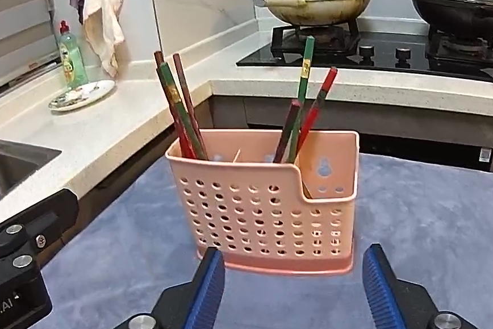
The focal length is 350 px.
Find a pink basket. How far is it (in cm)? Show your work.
Location: (249, 208)
Edges: (181, 200), (354, 203)
Span in the image = √((354 - 181)² + (203 - 200)²) = 173 px
True span ≈ 17.6 cm
Depth = focal length × true span / span in the image = 350 × 17.6 / 173 = 35.6 cm
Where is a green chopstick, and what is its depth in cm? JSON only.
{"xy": [308, 44], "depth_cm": 30.4}
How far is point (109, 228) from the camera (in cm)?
45.6
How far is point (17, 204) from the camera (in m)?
0.42
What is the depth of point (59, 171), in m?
0.50
